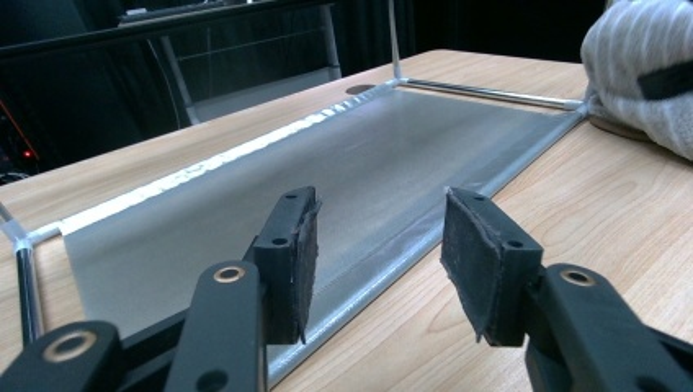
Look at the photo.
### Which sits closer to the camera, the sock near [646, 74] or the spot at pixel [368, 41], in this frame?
the sock near [646, 74]

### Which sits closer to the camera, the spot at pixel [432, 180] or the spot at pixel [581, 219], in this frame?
the spot at pixel [581, 219]

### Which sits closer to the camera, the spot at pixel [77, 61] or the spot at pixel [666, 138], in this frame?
the spot at pixel [666, 138]

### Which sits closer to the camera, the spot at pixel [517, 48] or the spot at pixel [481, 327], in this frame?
the spot at pixel [481, 327]

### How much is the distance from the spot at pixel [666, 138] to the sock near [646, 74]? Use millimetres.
53 mm

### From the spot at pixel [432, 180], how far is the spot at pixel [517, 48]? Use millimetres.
1259 mm

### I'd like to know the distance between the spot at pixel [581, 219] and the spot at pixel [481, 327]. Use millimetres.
196 mm

